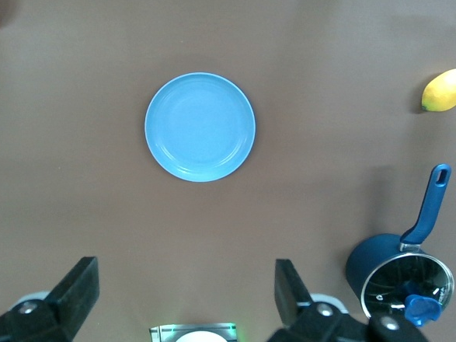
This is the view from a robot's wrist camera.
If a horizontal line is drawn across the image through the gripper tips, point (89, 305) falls below it.
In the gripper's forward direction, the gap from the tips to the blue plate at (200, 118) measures 16 inches.
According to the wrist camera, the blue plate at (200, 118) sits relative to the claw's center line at 3 inches up.
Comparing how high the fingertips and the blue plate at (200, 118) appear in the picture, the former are lower.
